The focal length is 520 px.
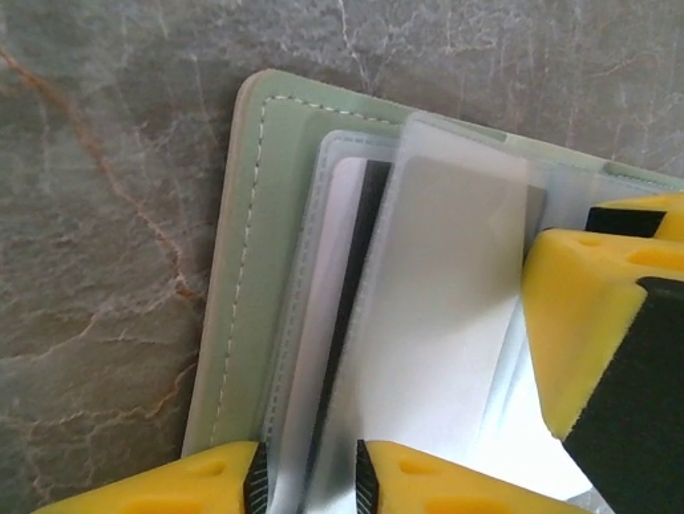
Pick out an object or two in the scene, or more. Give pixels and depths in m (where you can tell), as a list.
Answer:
- clear sleeve (308,389)
- card holder (242,257): 0.079 m

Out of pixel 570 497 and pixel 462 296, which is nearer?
pixel 462 296

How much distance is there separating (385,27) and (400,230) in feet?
0.109

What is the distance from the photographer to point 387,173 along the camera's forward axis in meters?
0.088

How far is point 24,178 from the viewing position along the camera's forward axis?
0.201 ft

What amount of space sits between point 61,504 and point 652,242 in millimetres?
104

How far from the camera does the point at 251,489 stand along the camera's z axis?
7.8cm

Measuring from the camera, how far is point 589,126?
0.128 m

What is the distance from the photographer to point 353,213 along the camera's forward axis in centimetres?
8.5

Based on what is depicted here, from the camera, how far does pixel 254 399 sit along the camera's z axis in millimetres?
86

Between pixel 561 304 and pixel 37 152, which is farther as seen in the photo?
pixel 561 304

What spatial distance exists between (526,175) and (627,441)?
52 mm

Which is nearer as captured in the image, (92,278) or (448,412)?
(92,278)

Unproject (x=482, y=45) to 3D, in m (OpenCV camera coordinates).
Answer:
(0.026, -0.039, 0.100)

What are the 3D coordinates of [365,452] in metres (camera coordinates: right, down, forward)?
(0.004, 0.032, 0.086)

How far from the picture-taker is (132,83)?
6.5 centimetres

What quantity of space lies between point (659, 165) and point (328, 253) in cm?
11.9

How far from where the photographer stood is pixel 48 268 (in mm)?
66
